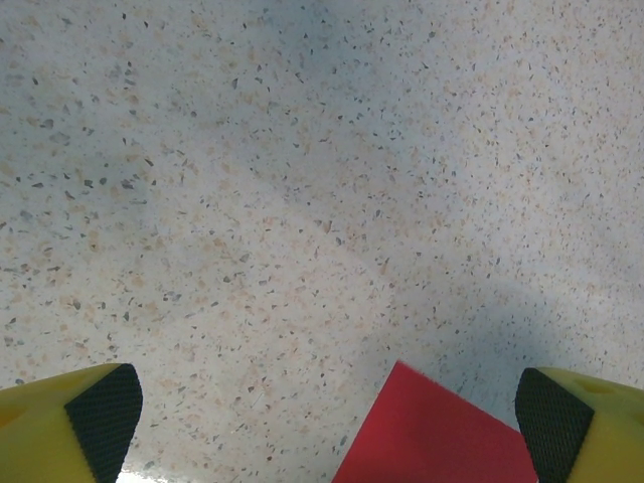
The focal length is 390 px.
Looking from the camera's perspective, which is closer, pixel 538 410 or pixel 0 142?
pixel 538 410

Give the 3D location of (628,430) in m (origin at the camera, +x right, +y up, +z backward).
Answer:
(0.049, -0.030, -0.062)

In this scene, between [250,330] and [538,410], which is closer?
[538,410]

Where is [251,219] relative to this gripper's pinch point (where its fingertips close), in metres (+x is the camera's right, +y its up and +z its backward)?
(-0.031, 0.043, -0.074)

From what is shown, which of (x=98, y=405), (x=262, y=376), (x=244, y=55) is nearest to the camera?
(x=98, y=405)

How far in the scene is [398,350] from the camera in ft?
0.706

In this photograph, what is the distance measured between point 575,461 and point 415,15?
7.69 inches

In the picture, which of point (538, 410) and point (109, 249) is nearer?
point (538, 410)

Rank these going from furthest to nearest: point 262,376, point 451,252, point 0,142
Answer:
point 451,252, point 262,376, point 0,142

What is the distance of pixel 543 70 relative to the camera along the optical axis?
0.245 metres

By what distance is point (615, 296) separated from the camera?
0.321 m

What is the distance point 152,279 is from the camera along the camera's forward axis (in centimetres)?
15.1

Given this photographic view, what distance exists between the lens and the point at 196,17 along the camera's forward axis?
0.147 metres

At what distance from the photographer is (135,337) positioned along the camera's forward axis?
5.93 inches

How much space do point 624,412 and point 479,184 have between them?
0.584 feet

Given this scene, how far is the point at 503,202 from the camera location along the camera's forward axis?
0.241m

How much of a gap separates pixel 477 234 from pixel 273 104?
0.143 metres

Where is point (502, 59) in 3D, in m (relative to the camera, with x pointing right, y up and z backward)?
(0.105, 0.105, -0.226)

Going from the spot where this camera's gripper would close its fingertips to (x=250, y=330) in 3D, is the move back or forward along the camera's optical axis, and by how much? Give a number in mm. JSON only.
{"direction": "forward", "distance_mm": 80}

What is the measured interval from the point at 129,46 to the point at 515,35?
0.211 m

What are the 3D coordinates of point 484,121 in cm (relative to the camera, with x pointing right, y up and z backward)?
(9.4, 6.9, -22.5)

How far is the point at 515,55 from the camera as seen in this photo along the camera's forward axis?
23.1 centimetres

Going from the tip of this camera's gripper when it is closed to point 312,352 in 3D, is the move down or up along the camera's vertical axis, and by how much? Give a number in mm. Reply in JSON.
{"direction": "down", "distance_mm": 20}

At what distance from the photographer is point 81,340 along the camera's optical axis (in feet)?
0.465

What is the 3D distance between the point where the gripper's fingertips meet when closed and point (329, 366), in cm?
10.6

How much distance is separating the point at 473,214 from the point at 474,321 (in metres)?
0.067

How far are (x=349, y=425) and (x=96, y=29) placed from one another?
206mm
